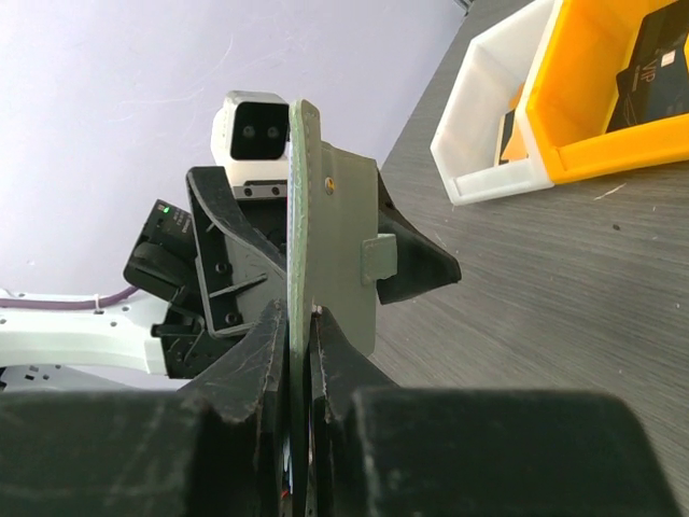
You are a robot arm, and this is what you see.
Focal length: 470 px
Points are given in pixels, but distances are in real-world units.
measured distance the spot at pixel (14, 191) to the spot at pixel (126, 133) = 19 centimetres.
camera-to-spot at pixel (383, 61) distance = 81 centimetres.
the spot at pixel (383, 61) ↔ the spot at pixel (235, 192) distance = 61 centimetres.
viewer distance to the spot at pixel (684, 255) = 31 centimetres.
the spot at pixel (589, 140) z distance from camera = 36 centimetres.
camera range to the spot at pixel (126, 133) = 69 centimetres.
nearest to cam (the spot at pixel (14, 191)|the spot at pixel (235, 192)) = The spot at pixel (235, 192).
depth to the spot at pixel (196, 159) = 74 centimetres.
